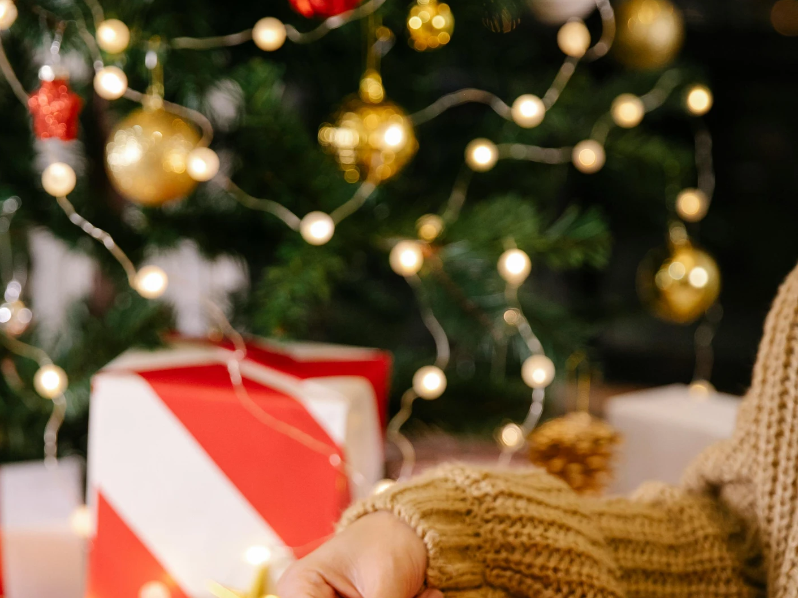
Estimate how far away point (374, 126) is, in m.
1.088
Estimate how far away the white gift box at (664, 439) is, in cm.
145.1
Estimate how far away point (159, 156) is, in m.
1.039
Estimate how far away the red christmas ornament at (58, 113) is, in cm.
102.6
